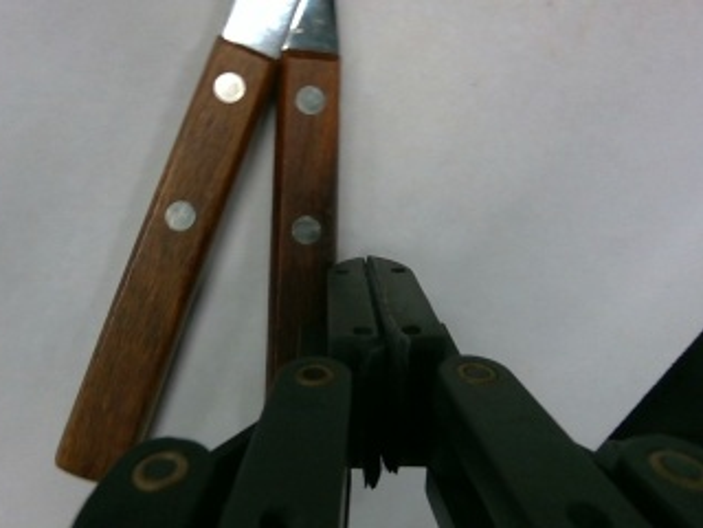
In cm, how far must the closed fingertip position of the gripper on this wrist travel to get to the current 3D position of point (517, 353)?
4.3

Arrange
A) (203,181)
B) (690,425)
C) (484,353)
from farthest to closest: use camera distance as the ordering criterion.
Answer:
1. (690,425)
2. (484,353)
3. (203,181)

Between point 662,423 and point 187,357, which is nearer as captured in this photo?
point 187,357

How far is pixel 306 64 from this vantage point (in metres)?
0.100

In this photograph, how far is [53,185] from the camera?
101mm

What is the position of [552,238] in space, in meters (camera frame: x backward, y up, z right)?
(-0.122, 0.006, 0.050)

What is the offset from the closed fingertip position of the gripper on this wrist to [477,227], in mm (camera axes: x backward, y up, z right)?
(-4, 16, 27)

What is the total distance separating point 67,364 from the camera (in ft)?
0.346

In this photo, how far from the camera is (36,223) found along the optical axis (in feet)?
0.332

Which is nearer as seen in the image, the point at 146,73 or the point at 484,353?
the point at 146,73

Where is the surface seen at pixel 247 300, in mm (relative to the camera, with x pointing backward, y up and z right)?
(-111, -9, -25)

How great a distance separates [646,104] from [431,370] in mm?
95

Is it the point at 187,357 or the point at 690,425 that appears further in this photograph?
the point at 690,425

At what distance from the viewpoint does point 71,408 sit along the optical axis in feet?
0.350

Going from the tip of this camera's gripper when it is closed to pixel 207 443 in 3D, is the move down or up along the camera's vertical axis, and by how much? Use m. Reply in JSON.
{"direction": "down", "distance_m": 0.036}

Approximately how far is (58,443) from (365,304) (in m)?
0.082

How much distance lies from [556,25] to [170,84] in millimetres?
91

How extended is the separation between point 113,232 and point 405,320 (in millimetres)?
69

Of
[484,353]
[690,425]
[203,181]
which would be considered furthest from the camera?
[690,425]

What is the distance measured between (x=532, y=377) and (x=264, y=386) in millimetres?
69

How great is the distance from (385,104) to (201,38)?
0.044 meters

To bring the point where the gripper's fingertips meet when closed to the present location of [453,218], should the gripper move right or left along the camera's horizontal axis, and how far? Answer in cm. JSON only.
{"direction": "right", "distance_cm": 2.1}

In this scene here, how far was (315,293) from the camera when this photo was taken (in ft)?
0.305

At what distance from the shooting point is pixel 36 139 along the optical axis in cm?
10.0

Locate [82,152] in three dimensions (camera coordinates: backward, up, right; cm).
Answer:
(-10.1, 2.4, -5.9)

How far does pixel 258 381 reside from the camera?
4.47 inches

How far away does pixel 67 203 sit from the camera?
0.102m
